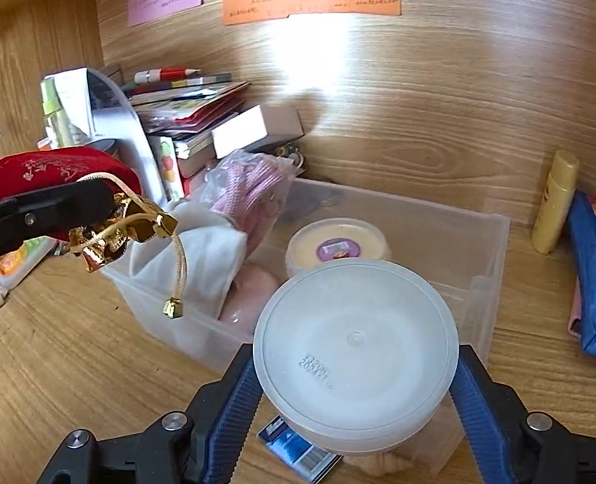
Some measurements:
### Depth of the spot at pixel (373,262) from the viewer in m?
0.117 m

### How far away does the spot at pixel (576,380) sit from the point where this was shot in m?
0.179 m

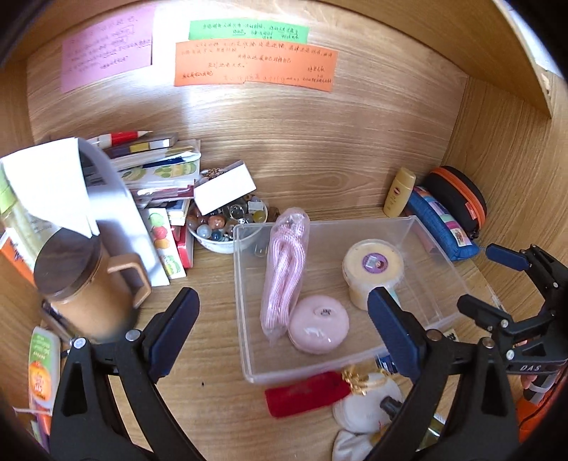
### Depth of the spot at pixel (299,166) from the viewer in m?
0.329 m

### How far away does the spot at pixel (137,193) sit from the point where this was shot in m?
0.166 m

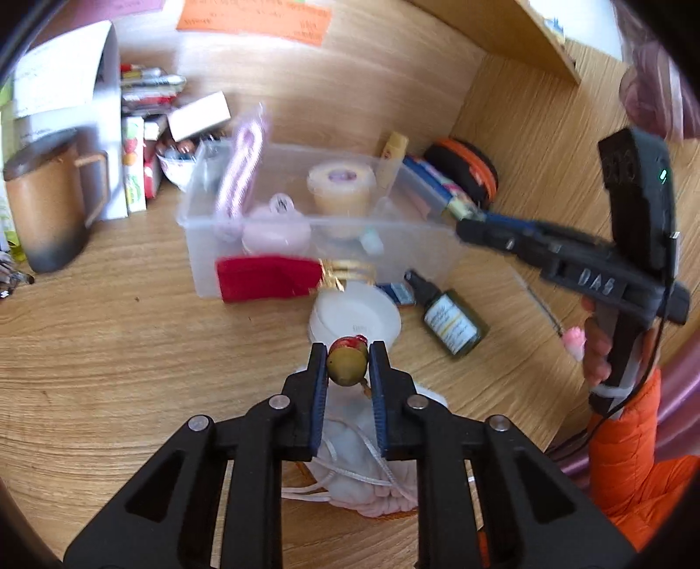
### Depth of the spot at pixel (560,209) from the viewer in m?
0.315 m

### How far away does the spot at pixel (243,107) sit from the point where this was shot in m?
0.300 m

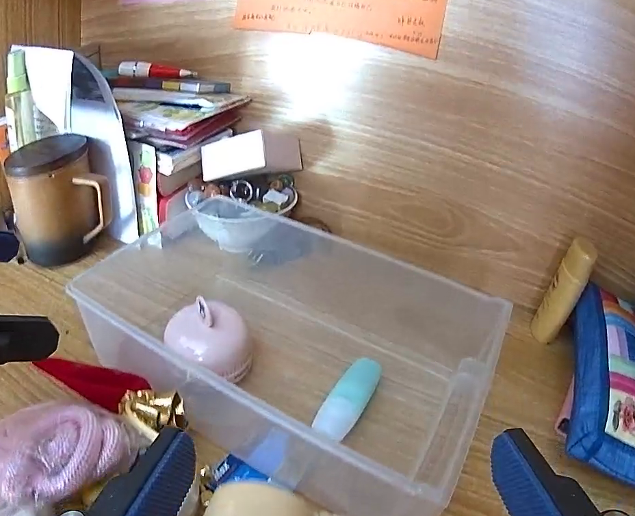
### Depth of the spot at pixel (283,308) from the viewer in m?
0.358 m

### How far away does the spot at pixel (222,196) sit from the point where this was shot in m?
0.359 m

